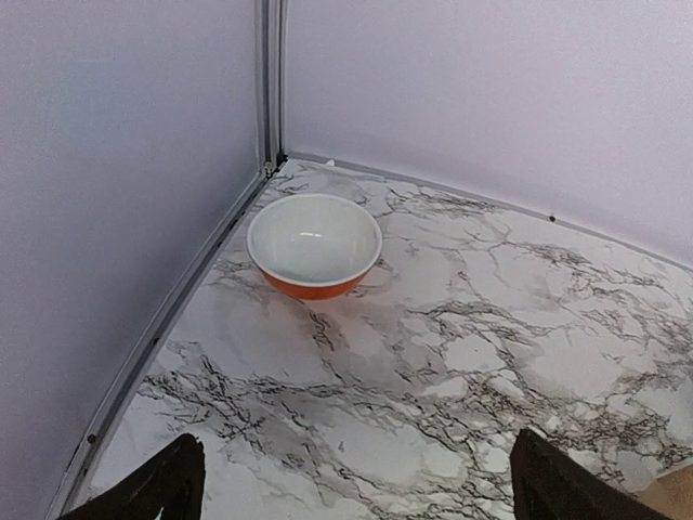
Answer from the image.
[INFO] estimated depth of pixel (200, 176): 383 mm
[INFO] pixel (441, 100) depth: 431 mm
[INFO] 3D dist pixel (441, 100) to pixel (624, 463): 459 mm
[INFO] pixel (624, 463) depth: 236 mm
